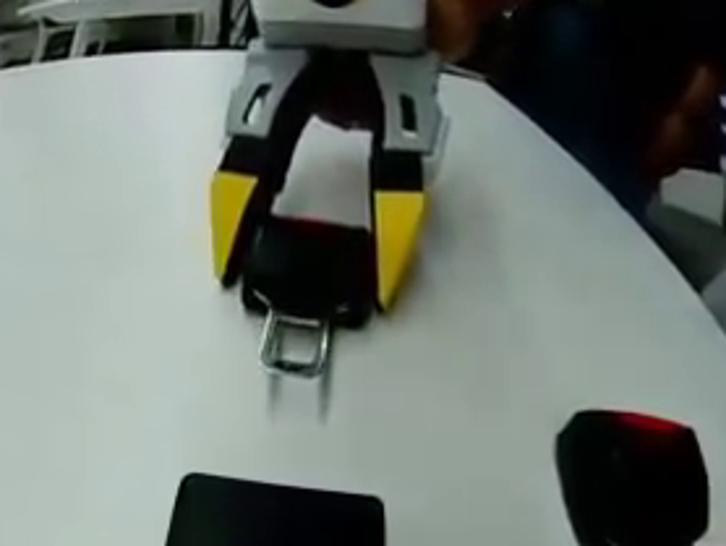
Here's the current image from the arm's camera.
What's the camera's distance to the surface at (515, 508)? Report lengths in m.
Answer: 0.163
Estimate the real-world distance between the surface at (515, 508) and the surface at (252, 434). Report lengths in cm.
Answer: 8.9
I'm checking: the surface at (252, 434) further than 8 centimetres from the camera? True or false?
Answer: True.
